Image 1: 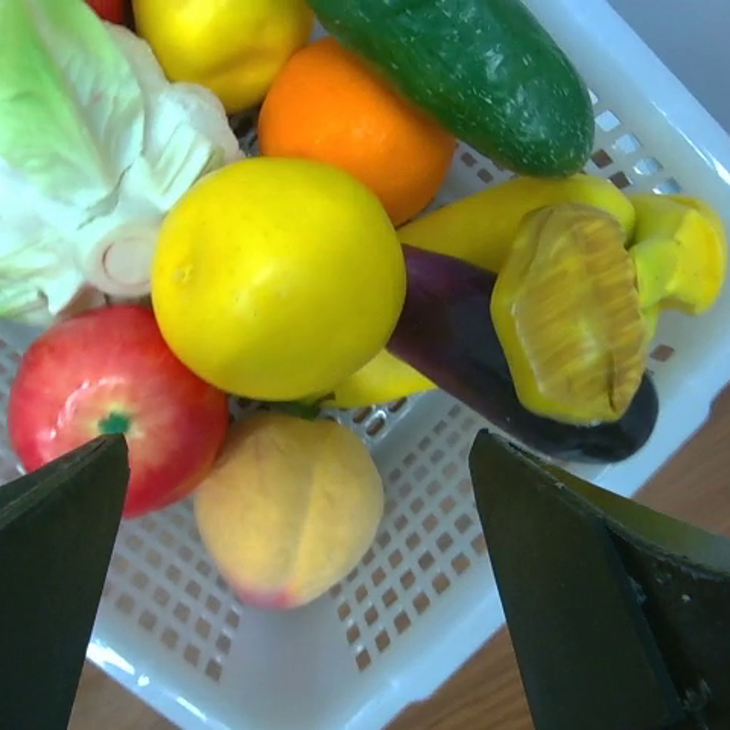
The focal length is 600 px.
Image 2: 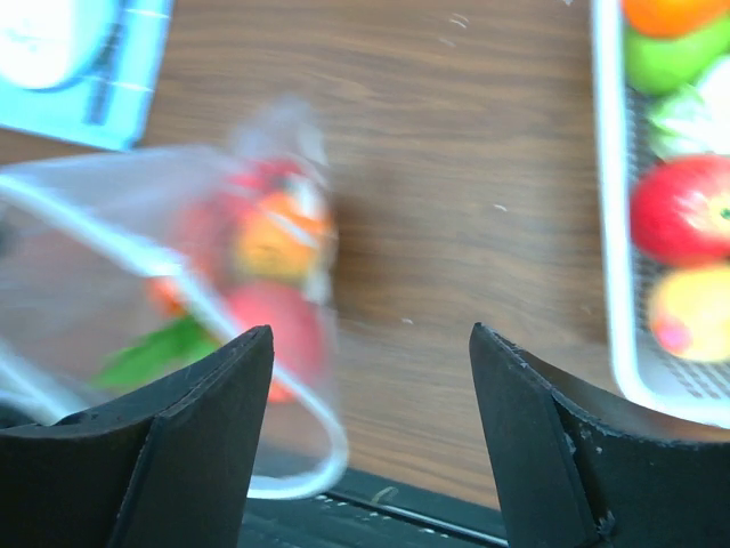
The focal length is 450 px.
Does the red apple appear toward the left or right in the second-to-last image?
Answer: left
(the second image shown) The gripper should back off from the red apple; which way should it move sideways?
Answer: left
